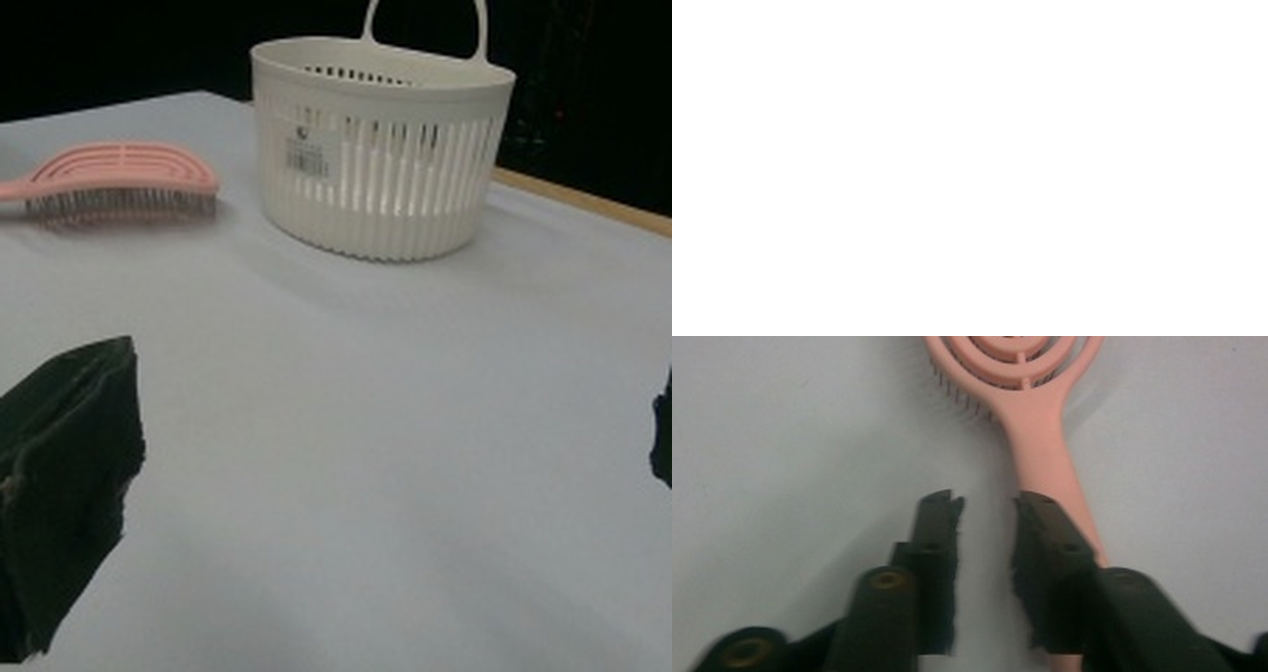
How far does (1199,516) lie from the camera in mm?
160

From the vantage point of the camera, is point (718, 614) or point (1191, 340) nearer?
point (718, 614)

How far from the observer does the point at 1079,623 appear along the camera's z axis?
3.10 inches

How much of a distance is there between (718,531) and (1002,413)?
0.427 ft

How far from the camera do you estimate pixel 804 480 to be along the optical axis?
160 mm

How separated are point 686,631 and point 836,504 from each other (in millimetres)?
81

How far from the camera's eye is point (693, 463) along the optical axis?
0.526ft

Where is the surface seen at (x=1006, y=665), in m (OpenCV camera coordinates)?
(0.014, 0.064, 0.147)

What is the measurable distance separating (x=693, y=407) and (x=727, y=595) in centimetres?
9.0

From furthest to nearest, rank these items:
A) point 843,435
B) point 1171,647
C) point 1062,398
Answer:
point 843,435, point 1062,398, point 1171,647

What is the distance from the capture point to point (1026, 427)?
14.1 cm

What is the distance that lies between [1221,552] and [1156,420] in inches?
2.43

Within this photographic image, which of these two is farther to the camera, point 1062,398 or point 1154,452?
point 1154,452

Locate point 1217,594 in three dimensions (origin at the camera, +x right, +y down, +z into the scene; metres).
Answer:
(0.100, 0.037, 0.154)

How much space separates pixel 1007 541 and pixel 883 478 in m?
0.060

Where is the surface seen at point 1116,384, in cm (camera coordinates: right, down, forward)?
(6.6, -5.4, 17.2)

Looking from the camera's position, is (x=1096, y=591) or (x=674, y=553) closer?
(x=1096, y=591)

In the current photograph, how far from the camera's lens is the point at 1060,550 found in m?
0.079

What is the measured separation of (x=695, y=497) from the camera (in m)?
0.157

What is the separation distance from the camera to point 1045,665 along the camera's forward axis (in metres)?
0.147

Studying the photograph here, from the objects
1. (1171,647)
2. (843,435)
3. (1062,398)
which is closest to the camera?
(1171,647)

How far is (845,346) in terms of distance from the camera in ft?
0.568

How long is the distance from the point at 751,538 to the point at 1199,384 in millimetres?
209
